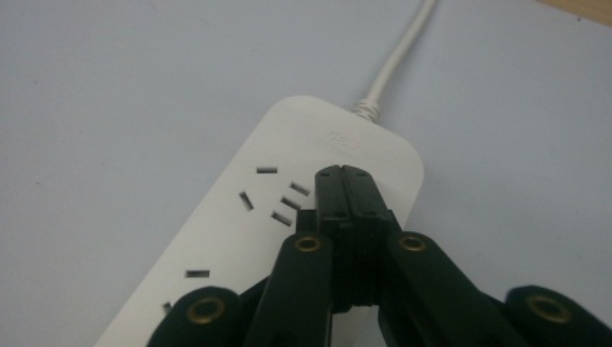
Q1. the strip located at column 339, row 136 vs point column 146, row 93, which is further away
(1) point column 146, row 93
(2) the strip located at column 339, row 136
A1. 1

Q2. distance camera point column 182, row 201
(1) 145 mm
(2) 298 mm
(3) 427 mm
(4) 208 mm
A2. 1

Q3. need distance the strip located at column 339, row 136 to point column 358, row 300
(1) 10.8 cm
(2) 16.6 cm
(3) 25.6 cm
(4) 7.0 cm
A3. 4

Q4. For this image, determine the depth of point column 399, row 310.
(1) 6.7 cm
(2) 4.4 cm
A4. 1

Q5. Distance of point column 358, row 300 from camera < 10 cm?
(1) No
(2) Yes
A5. 2

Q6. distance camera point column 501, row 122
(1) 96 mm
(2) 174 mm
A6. 2

